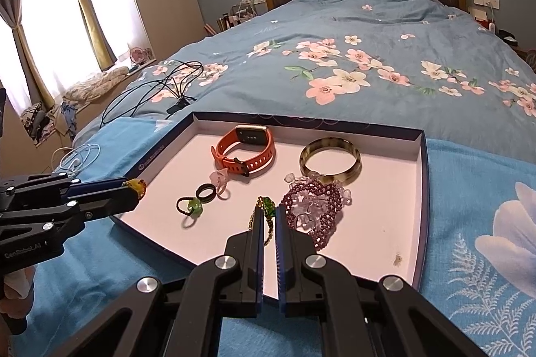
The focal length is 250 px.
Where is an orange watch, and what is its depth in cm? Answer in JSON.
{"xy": [249, 134], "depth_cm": 29.2}
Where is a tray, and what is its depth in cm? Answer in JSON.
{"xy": [380, 237], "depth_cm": 17.4}
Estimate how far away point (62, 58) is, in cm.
164.9
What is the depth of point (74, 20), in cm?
163.1
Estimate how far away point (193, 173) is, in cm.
28.5
